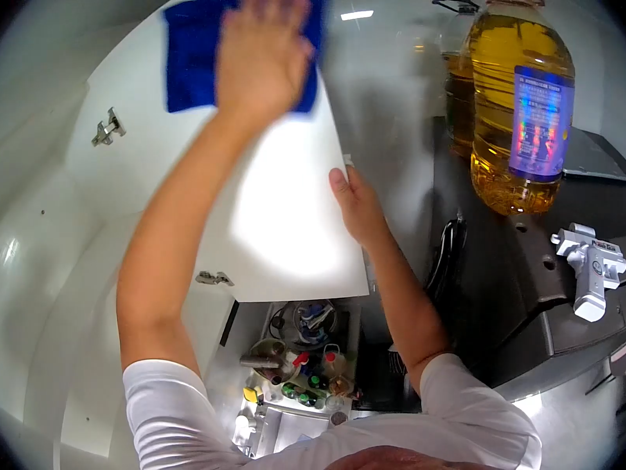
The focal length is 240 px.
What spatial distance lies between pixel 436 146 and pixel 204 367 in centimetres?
92.7

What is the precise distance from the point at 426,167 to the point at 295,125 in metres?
0.563

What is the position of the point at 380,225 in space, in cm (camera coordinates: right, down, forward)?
(10.5, -1.5, 36.2)

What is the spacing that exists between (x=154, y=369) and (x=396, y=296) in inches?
13.81

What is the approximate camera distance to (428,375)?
288mm

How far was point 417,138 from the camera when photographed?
628mm

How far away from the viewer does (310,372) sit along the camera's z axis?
1118 millimetres

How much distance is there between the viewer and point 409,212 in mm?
848

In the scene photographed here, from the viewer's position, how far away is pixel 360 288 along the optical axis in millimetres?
542

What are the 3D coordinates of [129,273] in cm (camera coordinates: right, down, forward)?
(-18.5, 3.8, 18.9)

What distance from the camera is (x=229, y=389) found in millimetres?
1031

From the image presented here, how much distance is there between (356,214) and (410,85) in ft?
1.470

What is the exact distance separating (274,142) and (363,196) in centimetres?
15.4

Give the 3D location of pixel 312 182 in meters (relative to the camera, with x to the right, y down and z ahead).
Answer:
(0.000, -0.081, 0.366)

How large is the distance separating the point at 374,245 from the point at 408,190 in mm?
514

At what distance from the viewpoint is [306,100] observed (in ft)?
0.834

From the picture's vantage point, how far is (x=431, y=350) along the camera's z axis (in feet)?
1.129

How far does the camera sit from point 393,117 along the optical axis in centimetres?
59.3
